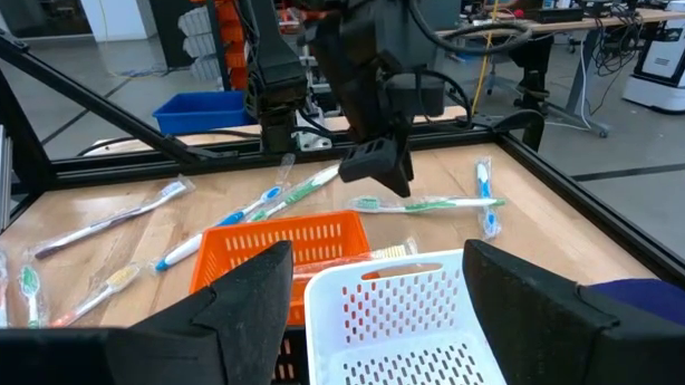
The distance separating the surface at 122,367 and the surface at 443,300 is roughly 0.278 metres.
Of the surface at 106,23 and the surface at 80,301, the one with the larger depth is the surface at 106,23.
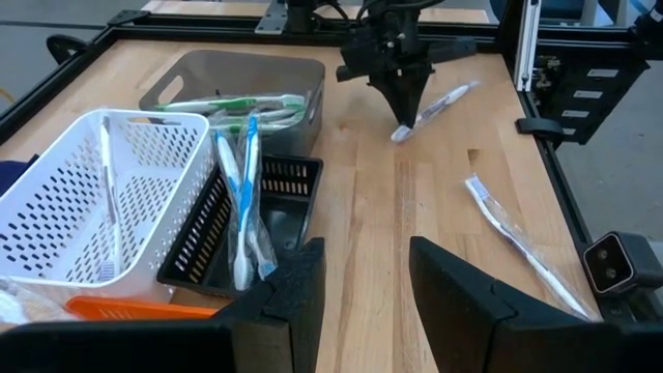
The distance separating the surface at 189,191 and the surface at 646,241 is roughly 0.404 metres.
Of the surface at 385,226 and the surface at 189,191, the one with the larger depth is the surface at 385,226.
